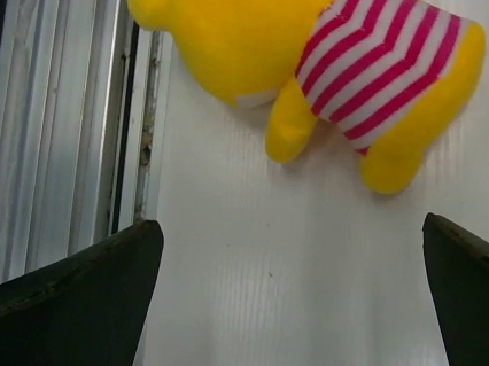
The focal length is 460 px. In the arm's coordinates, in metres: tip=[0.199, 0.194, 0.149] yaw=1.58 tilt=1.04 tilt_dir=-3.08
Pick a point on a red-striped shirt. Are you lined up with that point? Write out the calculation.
Red-striped shirt: pixel (381, 45)
Where the gripper would land if lowered vertically: (318, 236)
Offset right in the image ≈ 0.035 m
Offset up in the image ≈ 0.081 m
Image right, in the arm's axes = (cos(yaw), sin(yaw)) = (cos(1.58), sin(1.58)) = (-0.009, 1.000)
Image up, in the arm's axes = (-sin(yaw), cos(yaw)) = (-1.000, -0.009)
Move = offset right * image right + offset up * image up = 0.035 * (-0.009, 1.000) + 0.081 * (-1.000, -0.009) = (-0.081, 0.034) m
Goal = tip + move = (0.199, 0.194) + (-0.081, 0.034) = (0.118, 0.228) m
Length of the move = sqrt((-0.081)^2 + 0.034^2) = 0.088 m
Lined up (within 0.02 m)? 0.088 >= 0.02, so no
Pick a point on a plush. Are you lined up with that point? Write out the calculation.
Plush: pixel (274, 12)
Where the gripper would land if lowered vertically: (318, 236)
Offset right in the image ≈ -0.013 m
Offset up in the image ≈ 0.102 m
Image right, in the arm's axes = (cos(yaw), sin(yaw)) = (cos(1.58), sin(1.58)) = (-0.009, 1.000)
Image up, in the arm's axes = (-sin(yaw), cos(yaw)) = (-1.000, -0.009)
Move = offset right * image right + offset up * image up = -0.013 * (-0.009, 1.000) + 0.102 * (-1.000, -0.009) = (-0.102, -0.014) m
Goal = tip + move = (0.199, 0.194) + (-0.102, -0.014) = (0.097, 0.180) m
Length of the move = sqrt((-0.102)^2 + (-0.014)^2) = 0.103 m
Lined up (within 0.02 m)? 0.103 >= 0.02, so no
